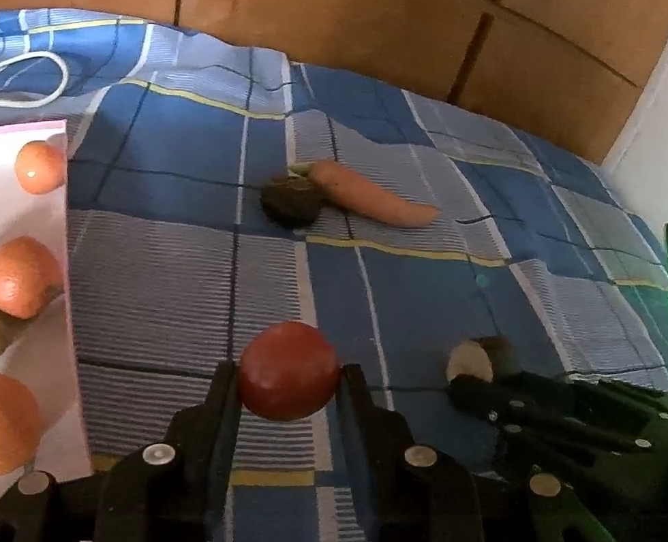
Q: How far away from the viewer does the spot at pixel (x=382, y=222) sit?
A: 12.1 in
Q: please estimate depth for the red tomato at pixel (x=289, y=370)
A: 4.3 in
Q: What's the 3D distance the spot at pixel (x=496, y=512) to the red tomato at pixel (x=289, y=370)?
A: 2.5 in
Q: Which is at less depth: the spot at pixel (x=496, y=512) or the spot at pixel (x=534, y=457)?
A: the spot at pixel (x=496, y=512)
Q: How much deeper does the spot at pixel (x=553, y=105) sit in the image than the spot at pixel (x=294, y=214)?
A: 12.6 in
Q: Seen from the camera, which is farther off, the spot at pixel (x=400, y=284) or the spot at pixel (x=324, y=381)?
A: the spot at pixel (x=400, y=284)
